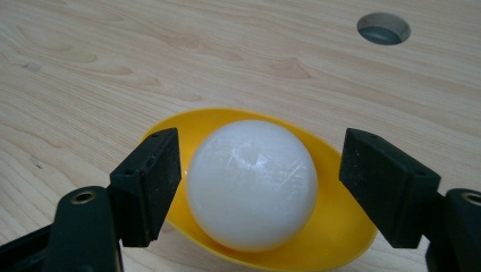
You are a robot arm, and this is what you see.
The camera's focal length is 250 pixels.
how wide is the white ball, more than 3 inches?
no
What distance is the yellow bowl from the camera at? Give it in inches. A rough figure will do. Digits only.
5
